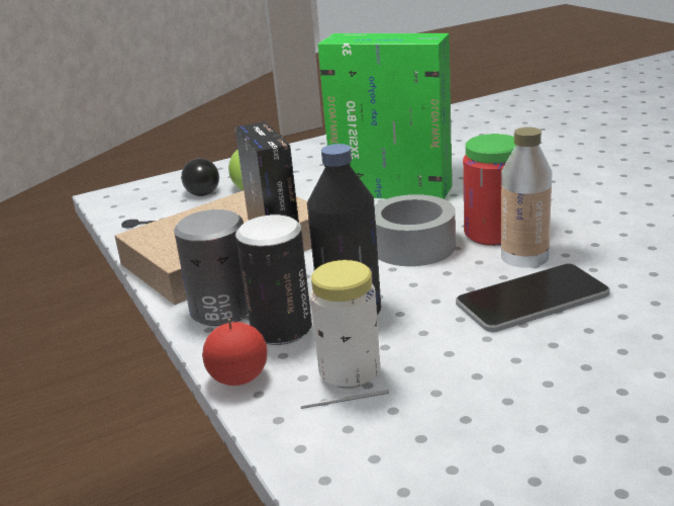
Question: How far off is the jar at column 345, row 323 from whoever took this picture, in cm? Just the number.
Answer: 74.0

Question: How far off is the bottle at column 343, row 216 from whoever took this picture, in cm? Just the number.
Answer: 82.2

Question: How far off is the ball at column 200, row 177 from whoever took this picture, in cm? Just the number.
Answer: 120.7

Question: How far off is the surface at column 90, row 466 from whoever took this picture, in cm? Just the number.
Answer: 206.8

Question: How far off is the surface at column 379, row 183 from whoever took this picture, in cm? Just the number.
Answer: 116.8

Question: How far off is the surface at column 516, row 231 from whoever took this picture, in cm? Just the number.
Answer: 94.4

